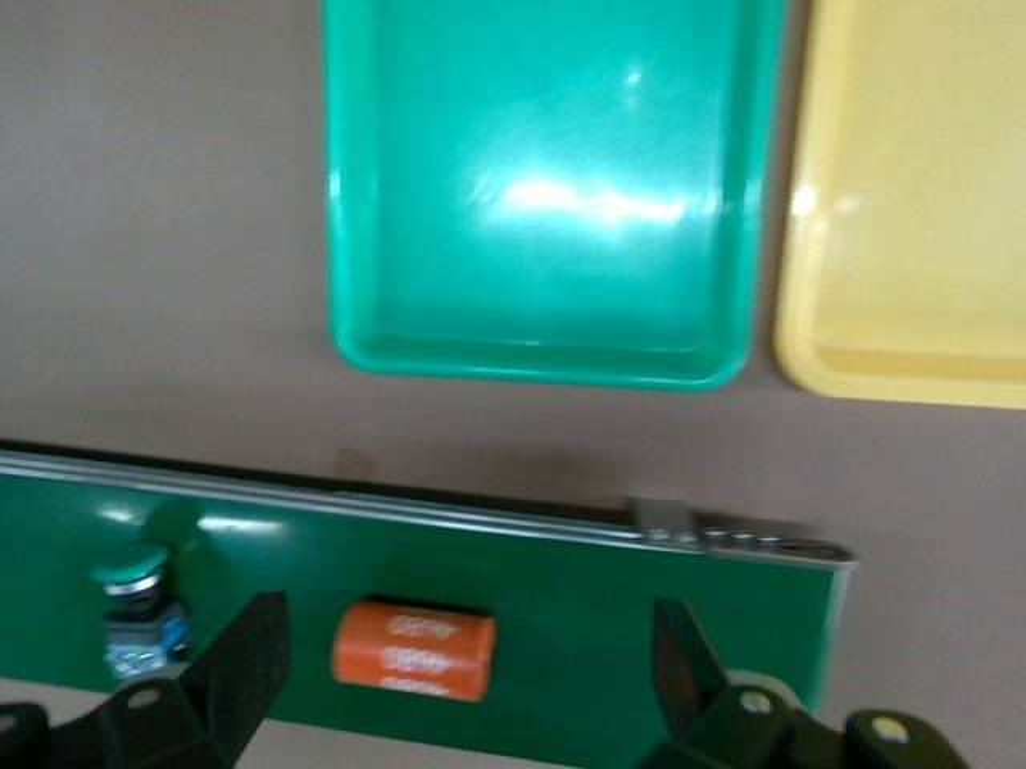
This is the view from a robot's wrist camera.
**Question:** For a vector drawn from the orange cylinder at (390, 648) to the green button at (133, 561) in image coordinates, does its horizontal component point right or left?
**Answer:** left

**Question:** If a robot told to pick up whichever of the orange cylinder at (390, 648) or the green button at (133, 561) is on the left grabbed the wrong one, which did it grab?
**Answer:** the orange cylinder

